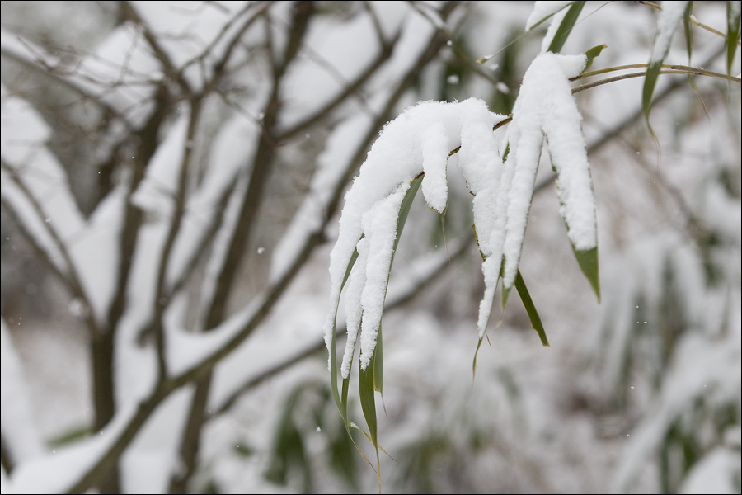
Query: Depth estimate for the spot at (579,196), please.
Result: Roughly 10.8in.
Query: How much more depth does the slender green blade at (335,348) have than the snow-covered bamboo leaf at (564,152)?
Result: Roughly 2.2in.
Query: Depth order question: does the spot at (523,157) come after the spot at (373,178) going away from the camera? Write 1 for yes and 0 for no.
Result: 0
